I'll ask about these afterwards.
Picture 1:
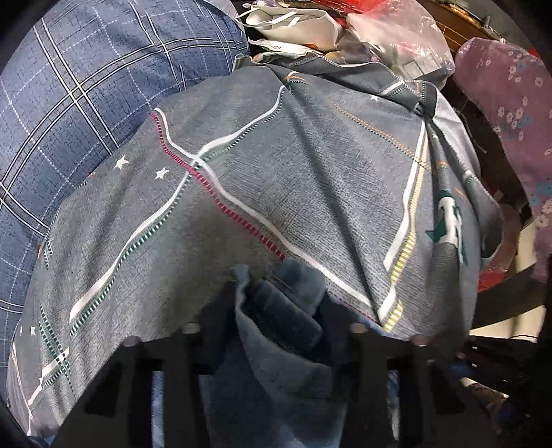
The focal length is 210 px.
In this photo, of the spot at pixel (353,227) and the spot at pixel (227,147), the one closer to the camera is the spot at pixel (353,227).
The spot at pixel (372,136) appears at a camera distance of 20.3 centimeters.
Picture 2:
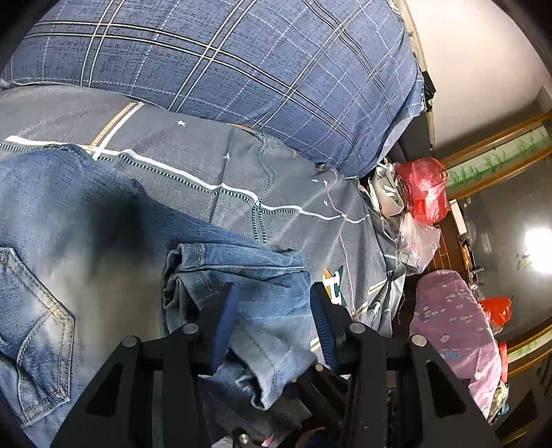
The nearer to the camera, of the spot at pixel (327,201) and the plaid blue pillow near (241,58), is the plaid blue pillow near (241,58).
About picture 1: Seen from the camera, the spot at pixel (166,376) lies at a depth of 5.1 centimeters.
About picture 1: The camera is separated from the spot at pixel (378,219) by 15.2 centimeters.
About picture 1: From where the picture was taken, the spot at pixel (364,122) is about 21.6 centimeters away.
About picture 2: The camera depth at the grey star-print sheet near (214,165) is 25.2 centimeters.
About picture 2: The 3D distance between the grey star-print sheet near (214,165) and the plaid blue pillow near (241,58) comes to 17.1 centimeters.
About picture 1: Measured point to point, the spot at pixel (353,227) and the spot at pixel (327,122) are 12.3 centimeters apart.
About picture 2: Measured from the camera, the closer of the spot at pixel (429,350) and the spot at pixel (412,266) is the spot at pixel (429,350).
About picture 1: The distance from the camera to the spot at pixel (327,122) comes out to 20.0 centimeters.
